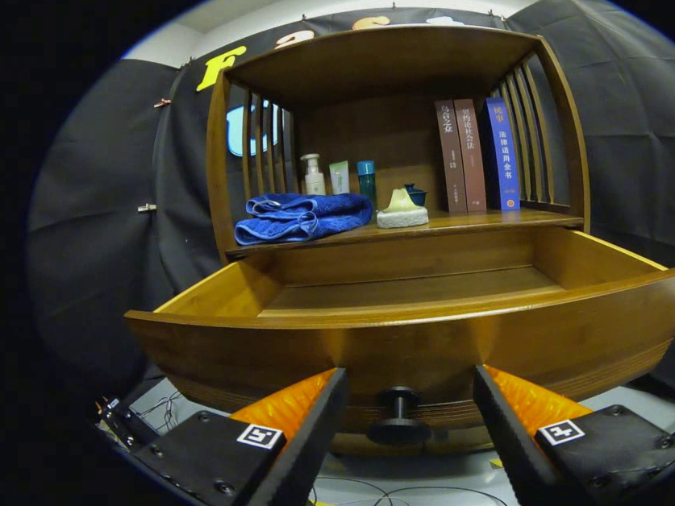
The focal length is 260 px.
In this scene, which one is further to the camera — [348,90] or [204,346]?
[348,90]

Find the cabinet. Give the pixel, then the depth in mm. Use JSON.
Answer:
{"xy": [388, 70], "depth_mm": 422}

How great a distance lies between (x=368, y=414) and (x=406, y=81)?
0.686m

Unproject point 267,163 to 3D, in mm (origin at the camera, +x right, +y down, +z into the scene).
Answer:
(-167, -224, 544)

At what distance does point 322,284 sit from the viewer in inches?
19.66

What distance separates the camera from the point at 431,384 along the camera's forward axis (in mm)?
127

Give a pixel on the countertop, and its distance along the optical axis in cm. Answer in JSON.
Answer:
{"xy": [486, 221], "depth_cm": 30.5}

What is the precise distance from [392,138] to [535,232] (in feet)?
1.421

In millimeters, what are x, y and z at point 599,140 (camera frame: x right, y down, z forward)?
(820, -477, 466)

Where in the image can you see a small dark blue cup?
[414,194]

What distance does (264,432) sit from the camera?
0.225ft

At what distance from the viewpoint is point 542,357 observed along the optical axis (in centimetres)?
10.7

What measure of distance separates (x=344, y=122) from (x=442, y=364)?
68.8 centimetres

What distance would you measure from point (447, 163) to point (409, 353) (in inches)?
17.20

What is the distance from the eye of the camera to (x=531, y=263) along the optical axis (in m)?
0.386

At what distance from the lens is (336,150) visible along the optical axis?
2.137 feet

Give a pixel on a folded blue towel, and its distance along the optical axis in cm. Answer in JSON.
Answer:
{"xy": [302, 215], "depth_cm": 36.6}

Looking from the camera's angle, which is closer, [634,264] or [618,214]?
[634,264]

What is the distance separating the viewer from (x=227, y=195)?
0.392 meters

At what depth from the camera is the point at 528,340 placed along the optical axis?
0.107 metres

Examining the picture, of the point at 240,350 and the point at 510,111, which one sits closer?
the point at 240,350
